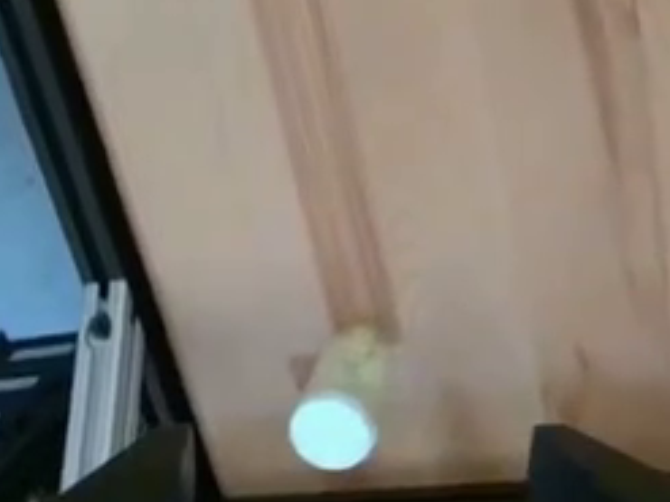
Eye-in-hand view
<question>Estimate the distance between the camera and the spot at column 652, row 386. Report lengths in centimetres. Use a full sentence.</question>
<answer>The distance between the lens and the spot at column 652, row 386 is 31.5 cm.</answer>
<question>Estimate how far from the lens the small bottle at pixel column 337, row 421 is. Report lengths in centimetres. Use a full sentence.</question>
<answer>Relative to the camera, the small bottle at pixel column 337, row 421 sits at a depth of 27.6 cm.</answer>
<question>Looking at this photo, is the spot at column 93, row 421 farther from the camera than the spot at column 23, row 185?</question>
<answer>no</answer>
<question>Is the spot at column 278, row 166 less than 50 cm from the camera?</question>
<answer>yes</answer>
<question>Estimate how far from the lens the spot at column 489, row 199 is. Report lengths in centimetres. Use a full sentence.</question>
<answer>Relative to the camera, the spot at column 489, row 199 sits at a depth of 30.4 cm.</answer>
